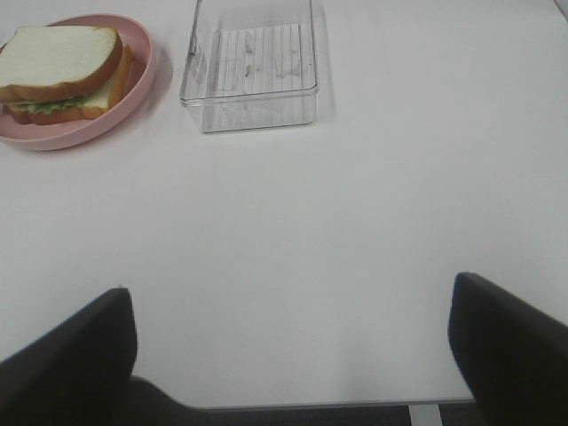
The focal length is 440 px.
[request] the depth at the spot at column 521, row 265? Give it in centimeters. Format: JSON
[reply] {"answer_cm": 34.2}
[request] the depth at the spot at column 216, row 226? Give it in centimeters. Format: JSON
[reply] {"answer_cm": 39.3}
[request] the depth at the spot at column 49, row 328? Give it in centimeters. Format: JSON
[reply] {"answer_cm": 35.6}
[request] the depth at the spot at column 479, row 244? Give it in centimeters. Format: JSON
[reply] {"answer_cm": 35.6}
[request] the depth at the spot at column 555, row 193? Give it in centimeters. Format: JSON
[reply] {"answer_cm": 37.5}
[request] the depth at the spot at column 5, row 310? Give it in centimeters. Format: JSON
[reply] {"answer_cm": 36.9}
